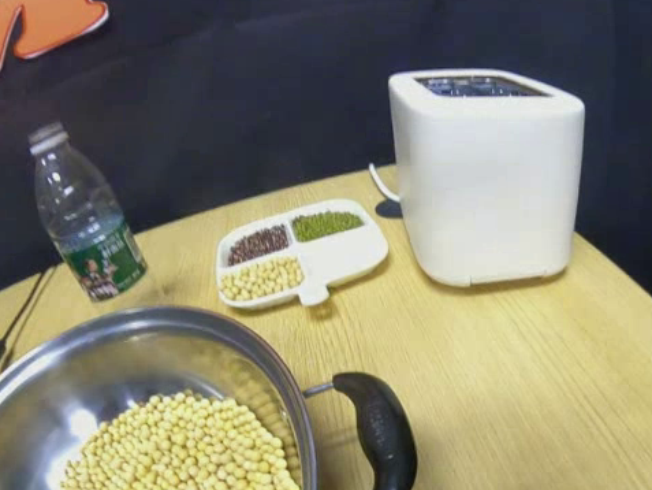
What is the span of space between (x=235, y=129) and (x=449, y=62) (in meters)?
0.322

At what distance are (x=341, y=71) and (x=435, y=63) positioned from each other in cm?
13.7

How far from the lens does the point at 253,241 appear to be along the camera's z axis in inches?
17.05

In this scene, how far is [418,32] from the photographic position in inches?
21.93

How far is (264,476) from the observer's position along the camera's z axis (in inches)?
6.91

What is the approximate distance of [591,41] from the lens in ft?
1.782

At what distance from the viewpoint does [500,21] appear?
54.3 centimetres

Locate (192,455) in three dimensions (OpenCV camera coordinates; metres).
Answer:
(-0.076, 0.121, 0.201)

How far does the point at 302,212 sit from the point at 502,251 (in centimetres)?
23.5

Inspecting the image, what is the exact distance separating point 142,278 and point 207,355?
0.142 meters

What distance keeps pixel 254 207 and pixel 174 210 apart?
0.166 metres

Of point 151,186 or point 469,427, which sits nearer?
point 469,427

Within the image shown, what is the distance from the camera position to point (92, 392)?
24.5 centimetres

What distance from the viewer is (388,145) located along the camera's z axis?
643 millimetres

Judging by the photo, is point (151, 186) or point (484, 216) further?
point (151, 186)

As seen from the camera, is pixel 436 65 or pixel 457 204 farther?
pixel 436 65

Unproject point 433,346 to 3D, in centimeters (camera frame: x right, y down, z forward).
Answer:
(6.9, 7.3, 26.4)

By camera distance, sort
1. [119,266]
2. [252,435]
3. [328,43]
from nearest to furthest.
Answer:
[252,435], [119,266], [328,43]

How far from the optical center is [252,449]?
192 millimetres

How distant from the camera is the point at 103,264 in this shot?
0.303 meters

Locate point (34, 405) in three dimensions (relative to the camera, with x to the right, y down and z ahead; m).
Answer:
(-0.202, 0.104, 0.227)

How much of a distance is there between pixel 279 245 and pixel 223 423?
0.221m

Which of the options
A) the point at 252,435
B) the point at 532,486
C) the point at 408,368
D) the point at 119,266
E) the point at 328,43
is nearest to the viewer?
the point at 532,486
